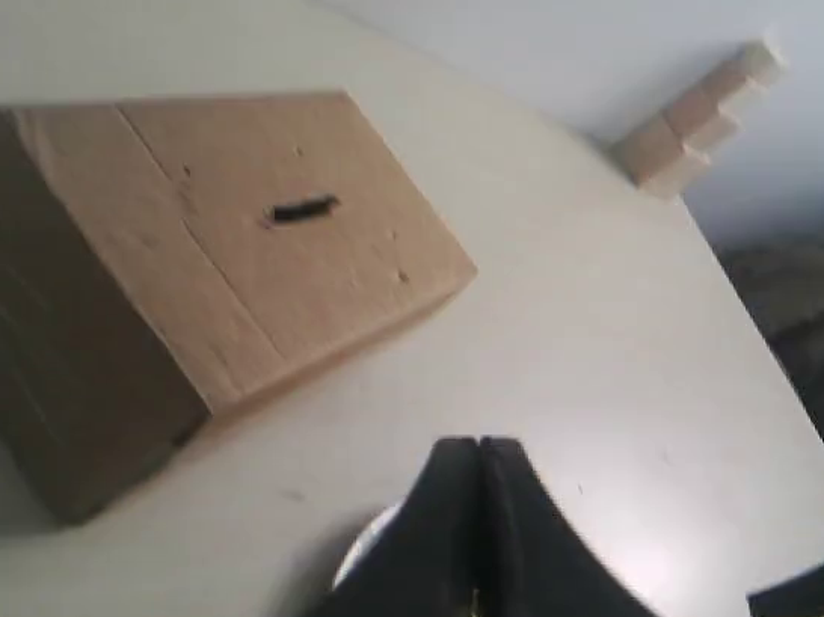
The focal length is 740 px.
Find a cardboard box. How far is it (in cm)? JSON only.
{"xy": [163, 299], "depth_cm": 24.9}
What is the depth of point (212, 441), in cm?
35.0
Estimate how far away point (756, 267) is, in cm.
142.0
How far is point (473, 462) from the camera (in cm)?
10.5
